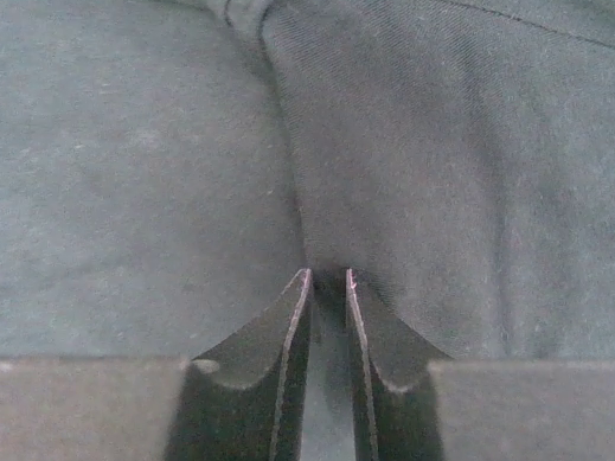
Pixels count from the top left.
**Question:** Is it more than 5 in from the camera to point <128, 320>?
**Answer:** yes

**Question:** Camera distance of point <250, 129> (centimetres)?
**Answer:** about 14.8 cm

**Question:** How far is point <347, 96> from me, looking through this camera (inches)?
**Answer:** about 5.4 in

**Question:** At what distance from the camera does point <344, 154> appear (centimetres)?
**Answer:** about 14.1 cm

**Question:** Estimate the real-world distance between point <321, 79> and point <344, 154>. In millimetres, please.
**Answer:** about 23 mm

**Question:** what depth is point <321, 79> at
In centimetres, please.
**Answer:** about 13.4 cm

